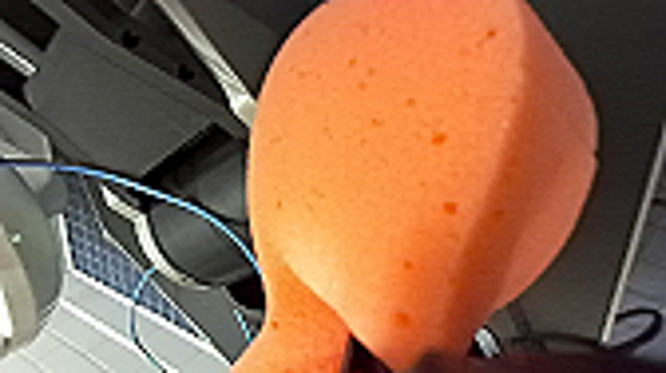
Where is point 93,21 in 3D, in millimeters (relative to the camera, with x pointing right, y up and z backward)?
(-110, 80, -164)

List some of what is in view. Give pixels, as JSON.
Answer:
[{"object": "orange sponge", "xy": [418, 168]}, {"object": "blue cable", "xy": [148, 192]}]

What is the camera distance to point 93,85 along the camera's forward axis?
0.636 ft

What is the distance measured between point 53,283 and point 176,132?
0.501 meters

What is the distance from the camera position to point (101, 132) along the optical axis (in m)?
0.216

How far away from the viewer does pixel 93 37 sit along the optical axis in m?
0.167

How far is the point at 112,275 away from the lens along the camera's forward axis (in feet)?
3.756

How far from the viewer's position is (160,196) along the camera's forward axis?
0.237m

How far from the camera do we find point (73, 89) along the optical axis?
0.646 ft

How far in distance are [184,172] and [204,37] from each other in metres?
0.097

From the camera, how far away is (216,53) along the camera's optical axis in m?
0.183

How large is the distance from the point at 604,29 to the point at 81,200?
128.4cm

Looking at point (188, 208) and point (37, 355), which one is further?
point (37, 355)

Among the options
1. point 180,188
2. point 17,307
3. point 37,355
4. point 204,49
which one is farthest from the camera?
point 37,355

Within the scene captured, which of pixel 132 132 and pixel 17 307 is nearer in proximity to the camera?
pixel 132 132

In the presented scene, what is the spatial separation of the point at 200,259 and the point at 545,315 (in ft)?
0.811

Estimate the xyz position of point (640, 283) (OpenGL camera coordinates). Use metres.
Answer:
(0.457, -0.136, -0.494)

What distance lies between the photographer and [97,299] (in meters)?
1.132
